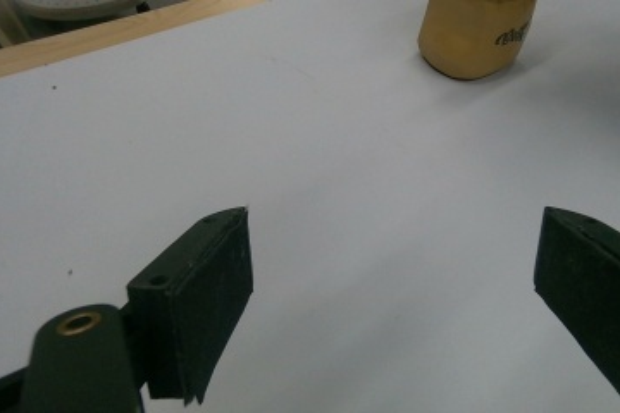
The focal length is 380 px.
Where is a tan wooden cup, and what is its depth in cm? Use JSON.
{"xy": [476, 33], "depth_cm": 26.1}
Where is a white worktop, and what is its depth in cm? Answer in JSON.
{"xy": [334, 155], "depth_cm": 24.0}
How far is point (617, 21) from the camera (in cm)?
35.6
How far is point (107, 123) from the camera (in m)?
0.256
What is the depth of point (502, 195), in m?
0.221
